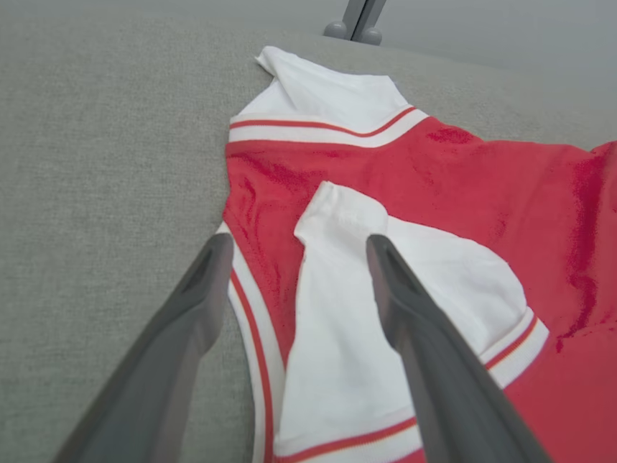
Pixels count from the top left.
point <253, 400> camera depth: 16 cm
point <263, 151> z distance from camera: 22 cm
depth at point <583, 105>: 38 cm
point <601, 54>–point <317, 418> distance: 96 cm
